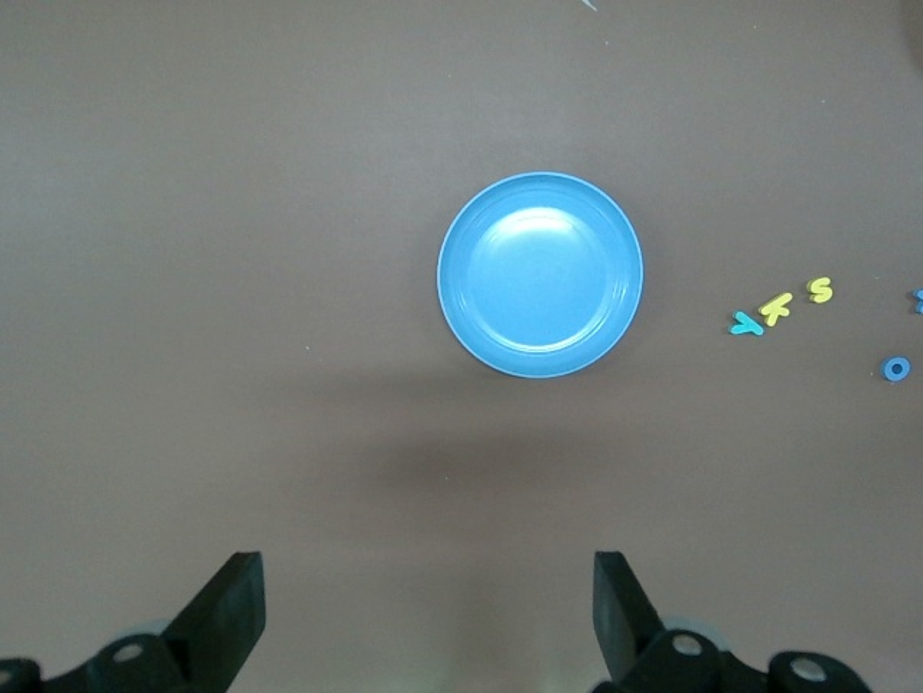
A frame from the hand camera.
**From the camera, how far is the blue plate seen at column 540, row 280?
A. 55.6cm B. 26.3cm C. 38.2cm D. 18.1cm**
A. 55.6cm

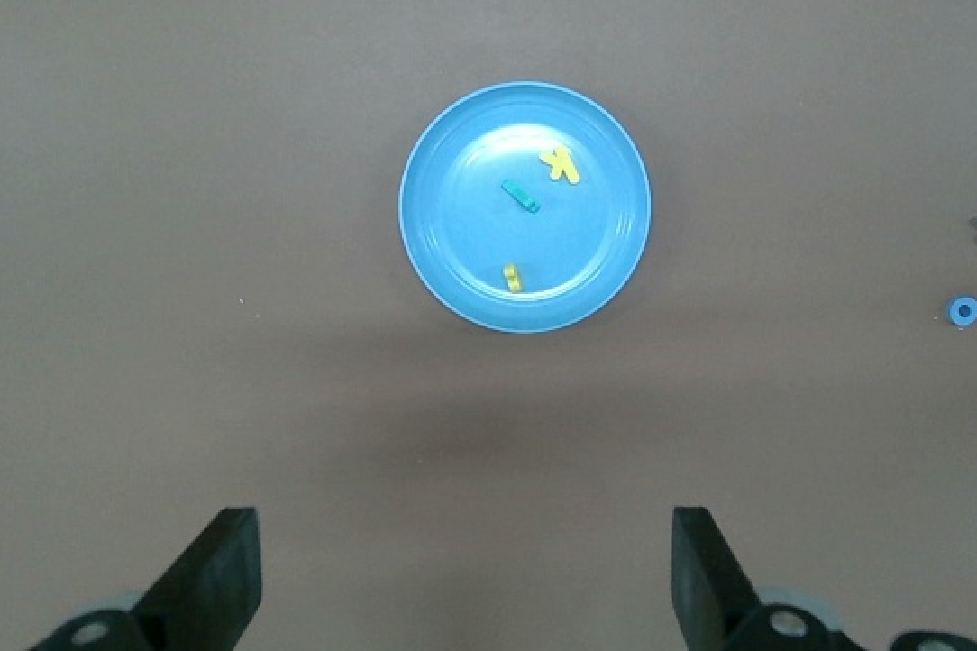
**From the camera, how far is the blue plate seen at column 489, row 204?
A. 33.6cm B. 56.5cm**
B. 56.5cm

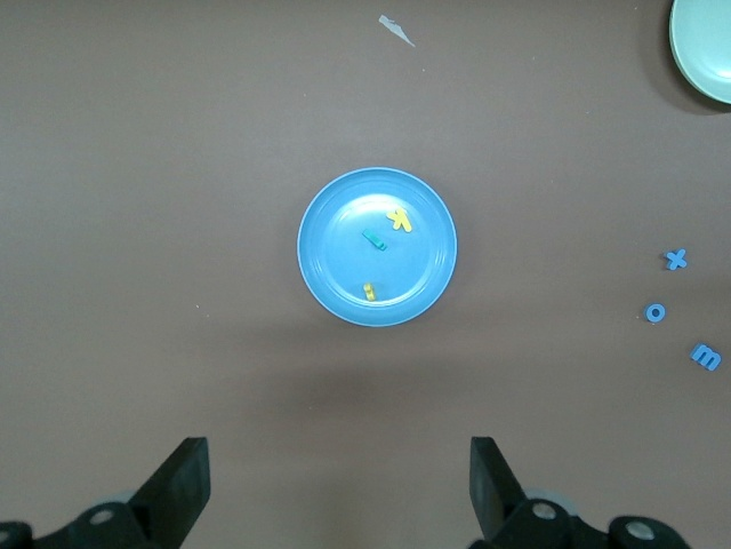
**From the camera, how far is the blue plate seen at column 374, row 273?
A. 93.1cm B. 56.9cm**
B. 56.9cm

